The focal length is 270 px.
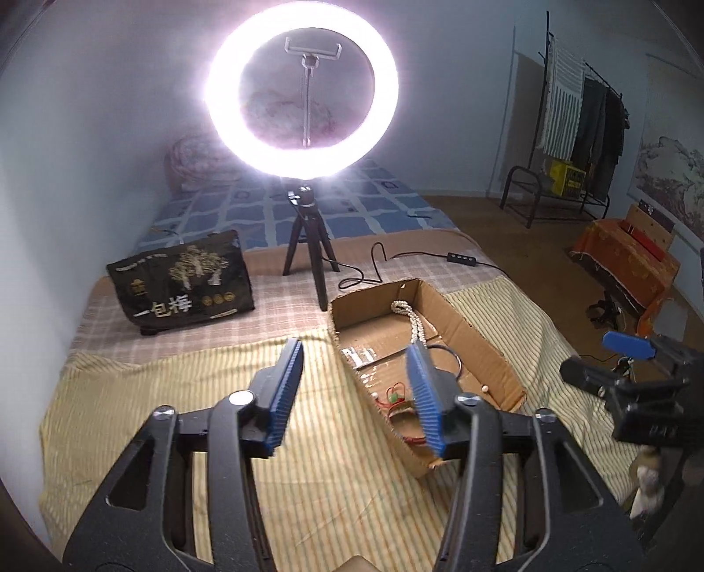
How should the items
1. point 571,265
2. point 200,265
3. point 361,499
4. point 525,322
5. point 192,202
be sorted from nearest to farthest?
1. point 361,499
2. point 200,265
3. point 525,322
4. point 192,202
5. point 571,265

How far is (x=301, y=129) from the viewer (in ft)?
1.076

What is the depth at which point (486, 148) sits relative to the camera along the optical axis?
1788 millimetres

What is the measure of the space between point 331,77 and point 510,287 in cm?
51.1

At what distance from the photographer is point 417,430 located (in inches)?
11.12

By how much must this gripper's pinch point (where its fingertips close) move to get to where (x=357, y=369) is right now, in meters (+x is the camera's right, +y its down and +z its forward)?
(0.007, 0.089, 0.224)

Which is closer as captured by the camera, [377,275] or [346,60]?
[346,60]

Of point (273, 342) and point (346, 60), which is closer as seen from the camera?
point (346, 60)

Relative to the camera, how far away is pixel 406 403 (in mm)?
297

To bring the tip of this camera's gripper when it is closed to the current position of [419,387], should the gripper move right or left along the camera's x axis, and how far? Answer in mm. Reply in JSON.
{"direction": "right", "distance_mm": 26}

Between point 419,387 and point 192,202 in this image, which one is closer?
point 419,387

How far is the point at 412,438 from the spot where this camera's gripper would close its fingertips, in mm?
200

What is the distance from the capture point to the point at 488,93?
1.487 m

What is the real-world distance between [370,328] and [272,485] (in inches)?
10.58

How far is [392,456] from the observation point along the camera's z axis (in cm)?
26.1

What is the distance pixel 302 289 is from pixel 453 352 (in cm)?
28.7

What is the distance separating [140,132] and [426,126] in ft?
5.451

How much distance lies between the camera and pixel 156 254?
1.067 ft

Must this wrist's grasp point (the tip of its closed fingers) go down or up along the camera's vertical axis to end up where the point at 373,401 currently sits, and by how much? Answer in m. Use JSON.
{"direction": "down", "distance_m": 0.094}

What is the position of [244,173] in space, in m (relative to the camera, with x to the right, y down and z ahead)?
(-0.450, -0.435, 1.007)

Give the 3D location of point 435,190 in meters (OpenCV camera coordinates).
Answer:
(0.632, -0.665, 1.934)

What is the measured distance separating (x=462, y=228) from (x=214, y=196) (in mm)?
1347

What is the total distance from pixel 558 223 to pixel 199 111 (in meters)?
2.674

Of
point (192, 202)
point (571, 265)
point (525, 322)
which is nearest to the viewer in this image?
point (525, 322)

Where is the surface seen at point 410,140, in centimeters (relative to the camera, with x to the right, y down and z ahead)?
(38.9, -92.6, 164.0)

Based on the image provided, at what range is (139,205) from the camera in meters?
0.676

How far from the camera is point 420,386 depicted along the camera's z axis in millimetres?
95
